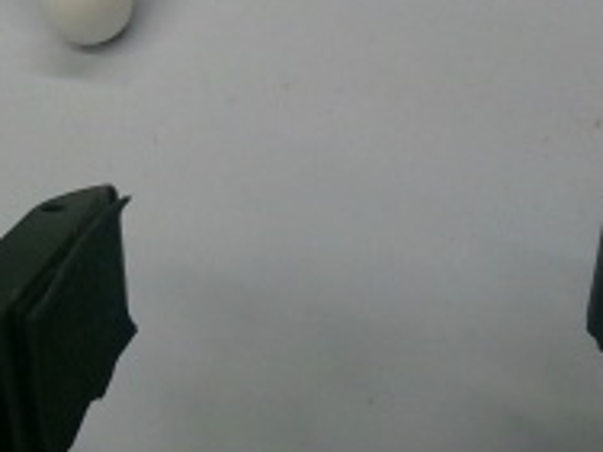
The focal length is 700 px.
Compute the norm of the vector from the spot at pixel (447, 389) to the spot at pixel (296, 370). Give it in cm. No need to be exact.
They're about 3 cm apart.
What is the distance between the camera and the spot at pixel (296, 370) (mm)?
129 mm.
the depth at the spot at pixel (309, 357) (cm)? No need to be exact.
The spot at pixel (309, 357) sits about 13 cm away.
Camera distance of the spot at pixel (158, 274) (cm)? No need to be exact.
That's 15 cm.
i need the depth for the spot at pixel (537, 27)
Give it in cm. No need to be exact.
That's 18 cm.
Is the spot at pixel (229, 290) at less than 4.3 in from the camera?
no
